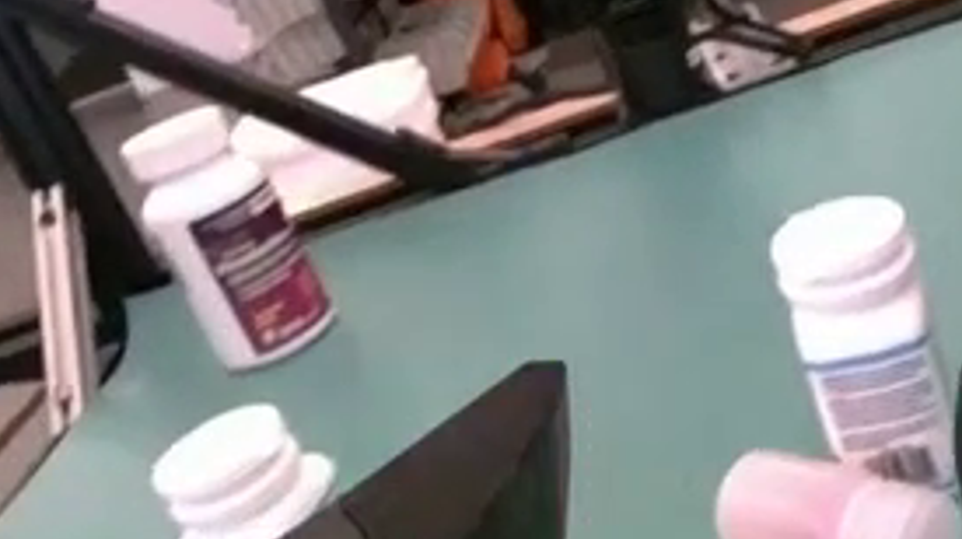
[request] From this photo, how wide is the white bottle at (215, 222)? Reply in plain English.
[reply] Looks like 0.062 meters.
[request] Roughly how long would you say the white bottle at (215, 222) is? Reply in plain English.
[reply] It's about 0.130 meters long.
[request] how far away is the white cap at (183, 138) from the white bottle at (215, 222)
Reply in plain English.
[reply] They're about 0.043 meters apart.
